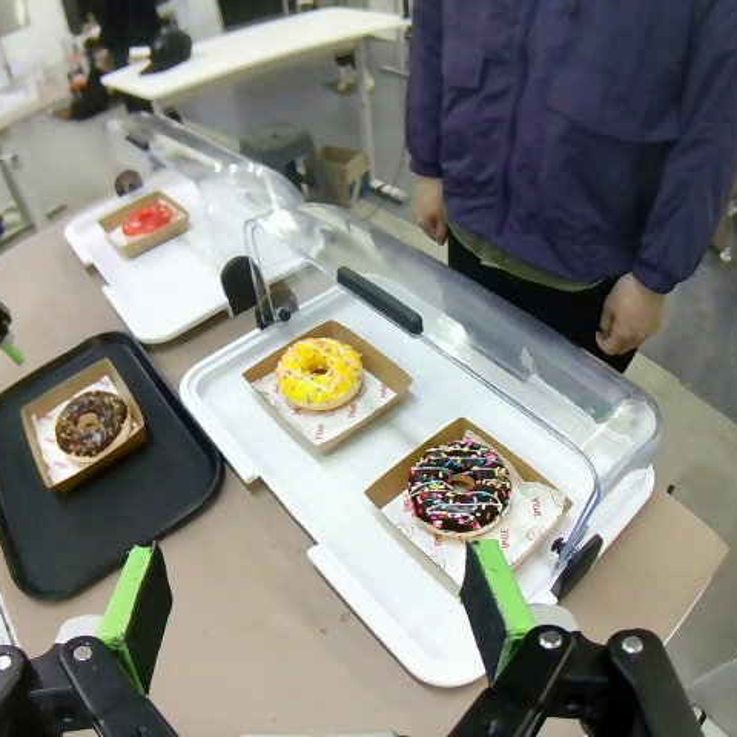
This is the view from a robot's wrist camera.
**Question:** Is the yellow donut at column 321, row 372 sitting left or right of the white paper liner at column 536, row 507 in the photo?
**Answer:** Left

**Question:** Which horizontal direction in the frame leads the large black tray at column 65, row 541 to the yellow donut at column 321, row 372?
**Answer:** Right

**Question:** Considering only the image's vertical axis, to reach the yellow donut at column 321, row 372, which way does the white paper liner at column 536, row 507 need to move?
**Answer:** Up

